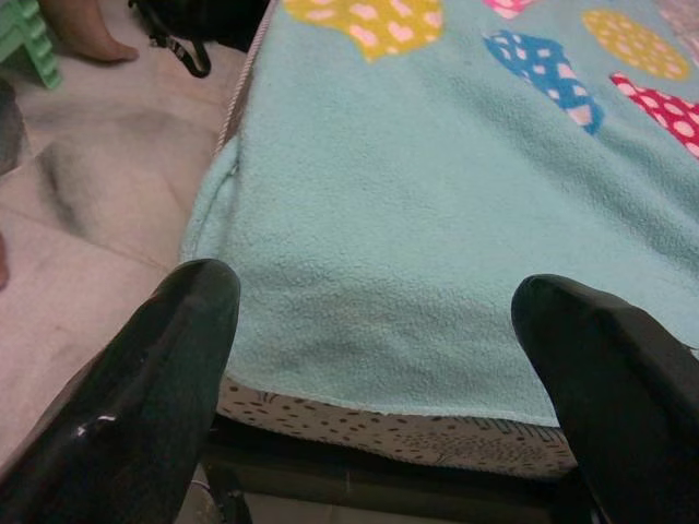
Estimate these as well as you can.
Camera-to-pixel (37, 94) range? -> Approx. 78.4 centimeters.
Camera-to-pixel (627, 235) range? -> Approx. 28.2 centimeters.
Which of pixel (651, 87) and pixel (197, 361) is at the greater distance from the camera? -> Pixel (651, 87).
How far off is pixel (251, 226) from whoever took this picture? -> Approx. 20.6 centimeters.
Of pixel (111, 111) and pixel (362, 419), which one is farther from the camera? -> Pixel (111, 111).
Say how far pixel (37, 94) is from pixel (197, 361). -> Approx. 94.4 centimeters.
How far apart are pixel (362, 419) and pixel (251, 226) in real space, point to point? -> Approx. 16.3 centimeters.
